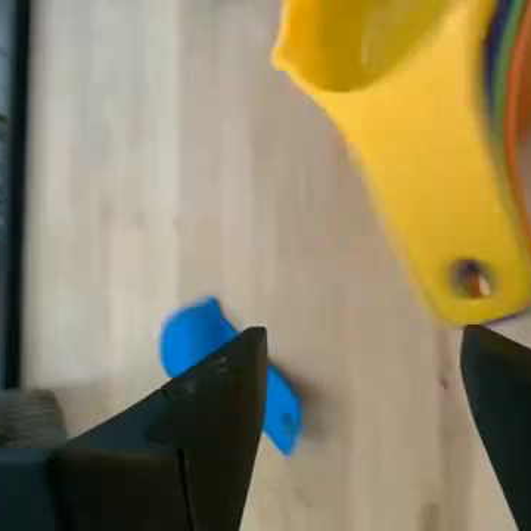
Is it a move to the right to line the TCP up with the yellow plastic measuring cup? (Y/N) Y.
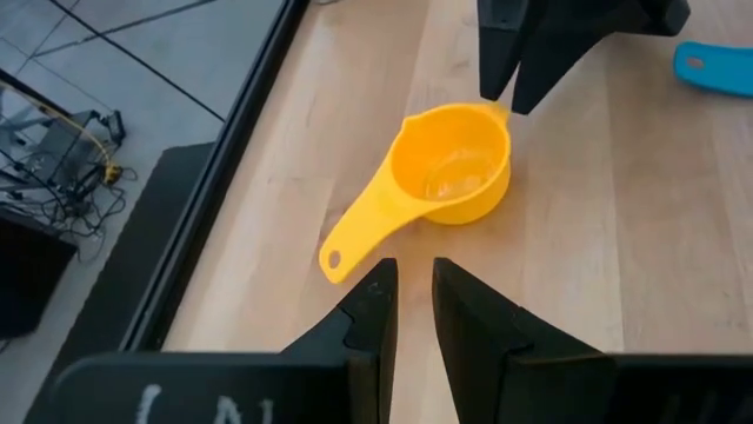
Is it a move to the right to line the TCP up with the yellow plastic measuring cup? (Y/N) Y.
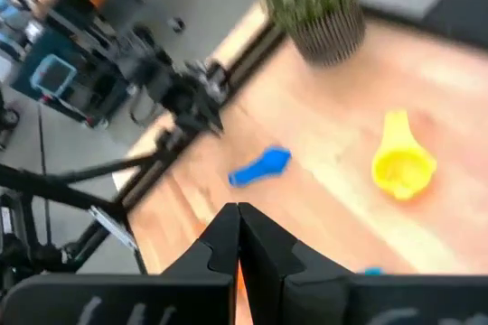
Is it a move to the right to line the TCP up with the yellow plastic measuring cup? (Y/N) Y.
